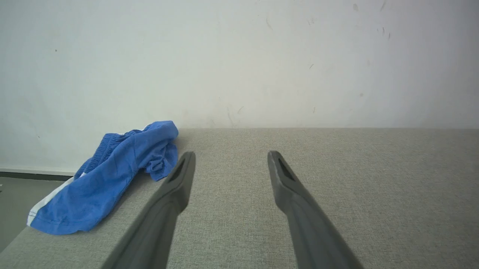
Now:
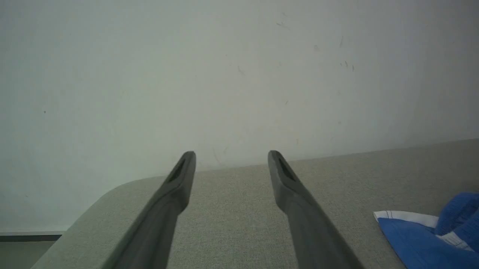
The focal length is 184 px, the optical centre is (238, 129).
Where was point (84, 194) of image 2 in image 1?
[95, 139]
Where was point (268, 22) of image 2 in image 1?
out of view
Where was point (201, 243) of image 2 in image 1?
[220, 189]
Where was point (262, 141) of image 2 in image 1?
[277, 104]
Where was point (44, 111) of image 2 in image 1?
[54, 50]
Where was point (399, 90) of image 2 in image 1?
[430, 67]
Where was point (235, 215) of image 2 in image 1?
[252, 169]
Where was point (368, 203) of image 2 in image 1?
[385, 172]
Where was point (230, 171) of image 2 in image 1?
[246, 130]
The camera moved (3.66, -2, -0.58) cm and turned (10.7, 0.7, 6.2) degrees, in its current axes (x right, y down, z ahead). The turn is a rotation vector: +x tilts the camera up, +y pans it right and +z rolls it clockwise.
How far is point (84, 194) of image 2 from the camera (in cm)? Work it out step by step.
Match in image 1: (95, 139)
Lens distortion: too large to triangulate
Depth by eye ≈ 69.3 cm
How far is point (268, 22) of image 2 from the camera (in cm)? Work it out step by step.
Match in image 1: out of view, so can't triangulate
Depth by eye ≈ 44.2 cm
